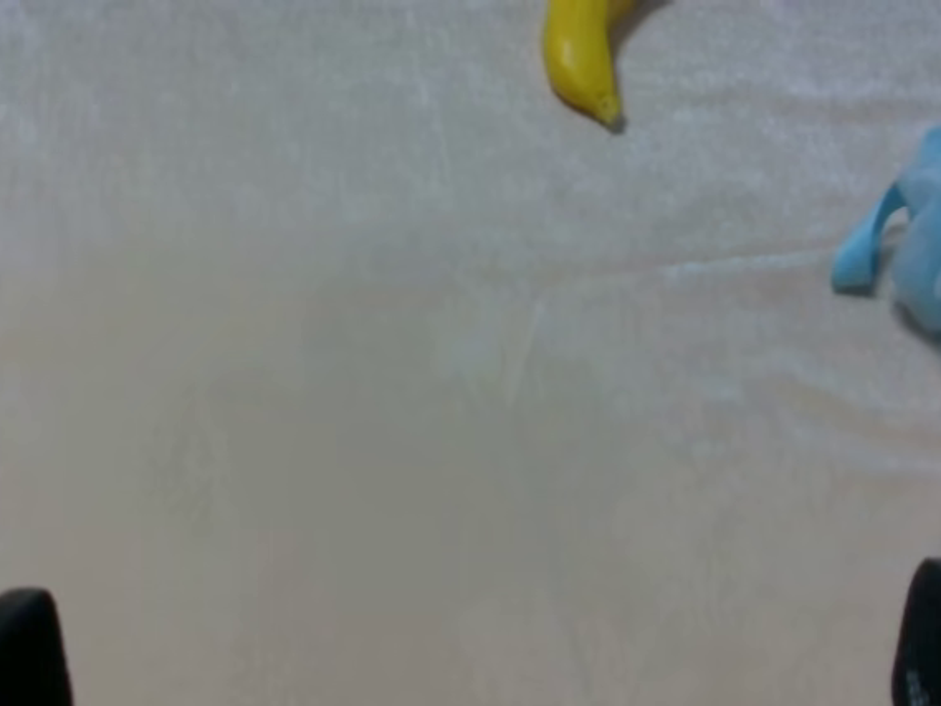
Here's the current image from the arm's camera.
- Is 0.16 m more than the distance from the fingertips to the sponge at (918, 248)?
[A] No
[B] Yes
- [A] No
